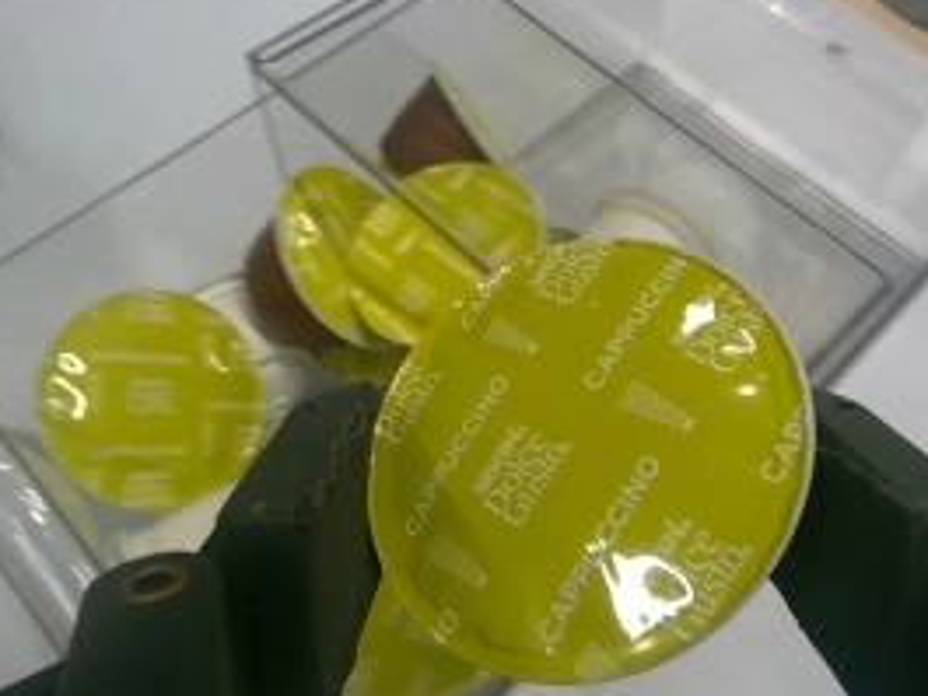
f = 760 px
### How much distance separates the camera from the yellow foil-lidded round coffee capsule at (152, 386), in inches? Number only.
7.0

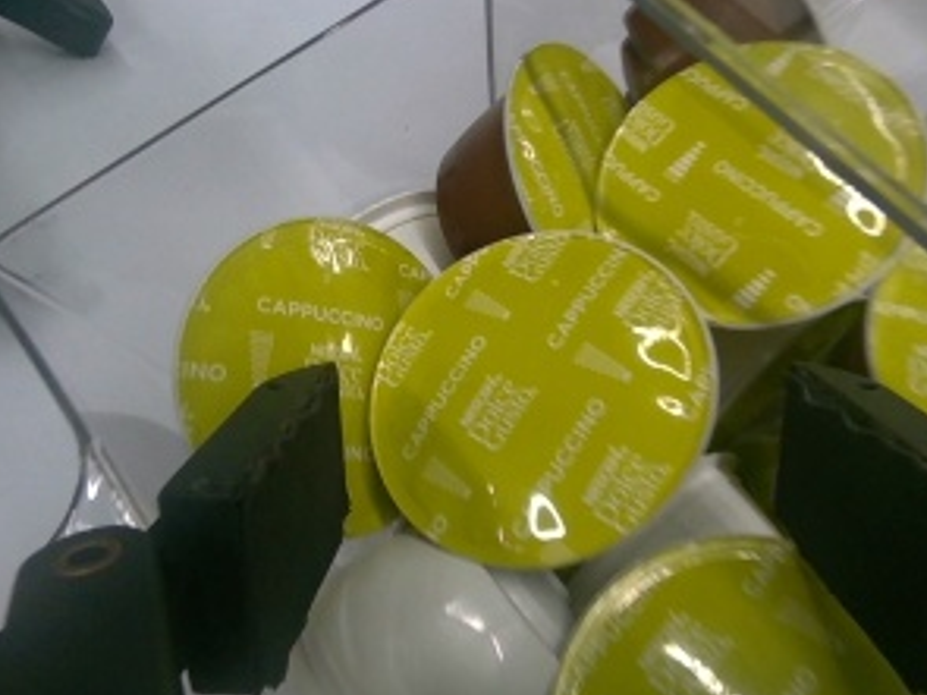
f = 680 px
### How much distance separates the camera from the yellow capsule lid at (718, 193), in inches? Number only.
4.6

